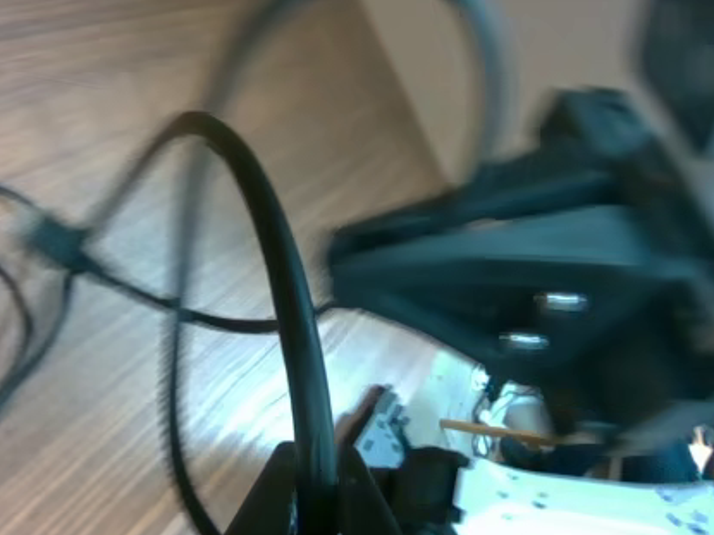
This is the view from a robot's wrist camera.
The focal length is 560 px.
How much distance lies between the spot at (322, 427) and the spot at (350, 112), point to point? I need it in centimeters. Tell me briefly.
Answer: Around 72.9cm.
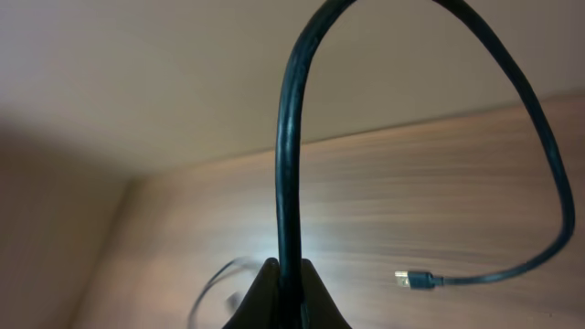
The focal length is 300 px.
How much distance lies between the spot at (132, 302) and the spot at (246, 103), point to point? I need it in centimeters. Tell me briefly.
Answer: Around 60.0cm.
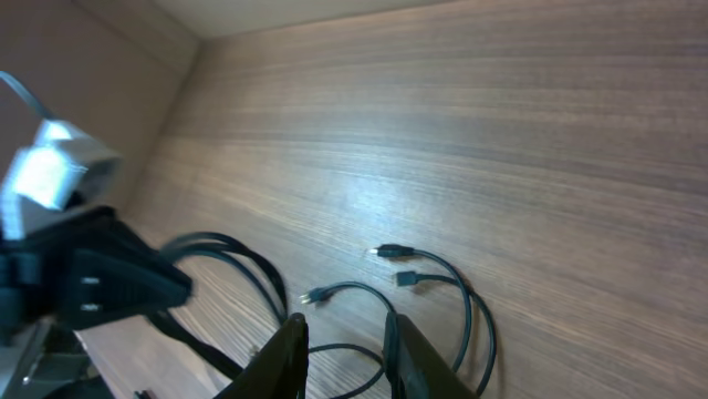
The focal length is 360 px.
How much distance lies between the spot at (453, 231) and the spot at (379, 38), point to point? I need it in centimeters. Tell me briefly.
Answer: Around 34.3cm.
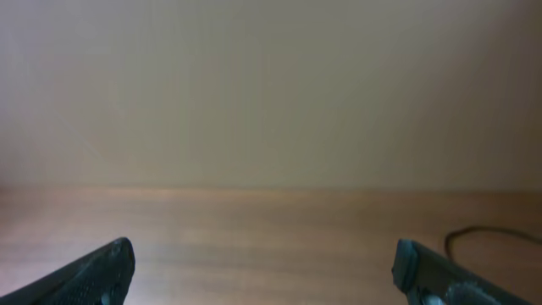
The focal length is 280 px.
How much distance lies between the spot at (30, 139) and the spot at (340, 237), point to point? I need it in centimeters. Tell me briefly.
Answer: Around 81.9cm.
